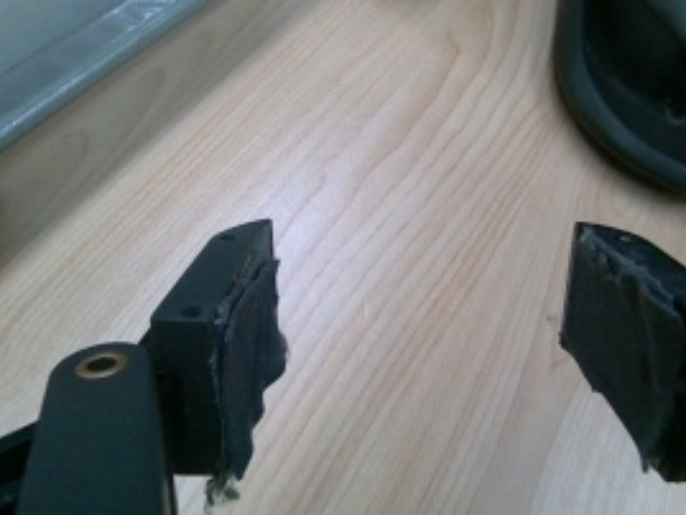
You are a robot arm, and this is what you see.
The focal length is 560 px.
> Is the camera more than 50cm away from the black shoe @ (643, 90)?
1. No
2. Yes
1. No
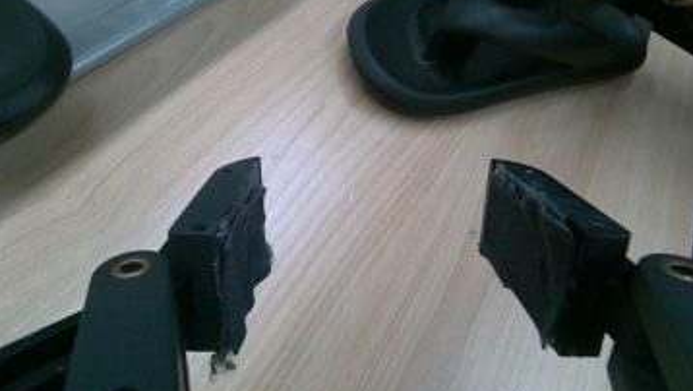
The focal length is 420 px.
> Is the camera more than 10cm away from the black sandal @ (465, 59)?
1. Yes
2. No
1. Yes
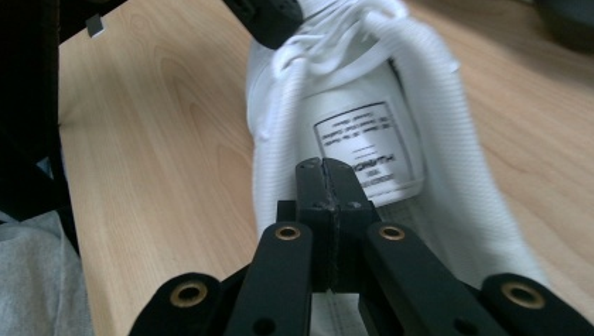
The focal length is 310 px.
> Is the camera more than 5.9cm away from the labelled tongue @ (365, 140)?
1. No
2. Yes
2. Yes
